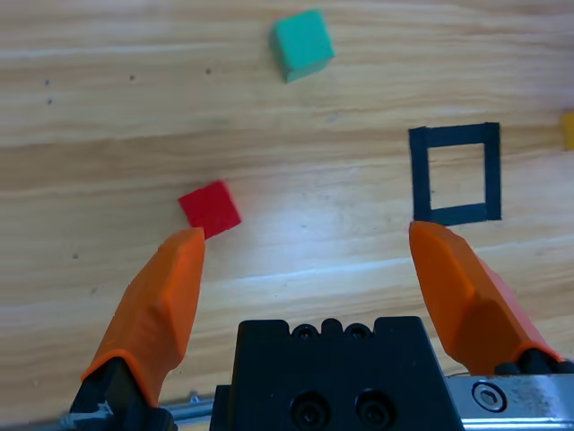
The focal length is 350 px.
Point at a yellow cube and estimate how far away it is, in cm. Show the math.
Location: (568, 130)
Opposite edges: (566, 111), (566, 150)
Span in the image = 150 − 111 = 39 px
Real span ≈ 4.1 cm
Distance from the camera = focal length × real span / span in the image = 350 × 4.1 / 39 = 36.8 cm
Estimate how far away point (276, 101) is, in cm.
32.8
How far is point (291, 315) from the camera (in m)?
0.35
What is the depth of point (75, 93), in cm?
30.3
